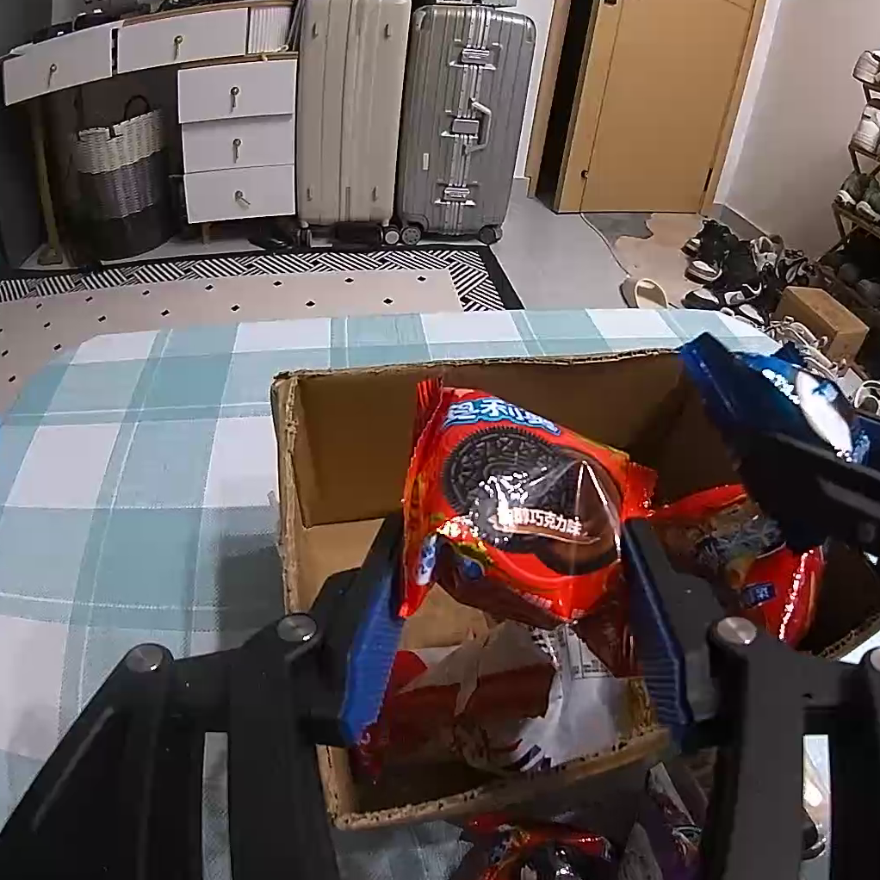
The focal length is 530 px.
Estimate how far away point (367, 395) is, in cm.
26.4
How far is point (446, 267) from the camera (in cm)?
190.8
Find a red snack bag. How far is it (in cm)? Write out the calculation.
Location: (516, 510)
Opposite edges: (405, 496), (621, 524)
Size in pixels = √((621 - 405)² + (524 - 496)²) = 218 px
Real size ≈ 4.6 cm
Depth = focal length × real size / size in pixels = 530 × 4.6 / 218 = 11.2 cm
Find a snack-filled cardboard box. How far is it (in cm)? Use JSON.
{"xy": [343, 428], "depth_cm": 27.1}
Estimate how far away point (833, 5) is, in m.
2.012
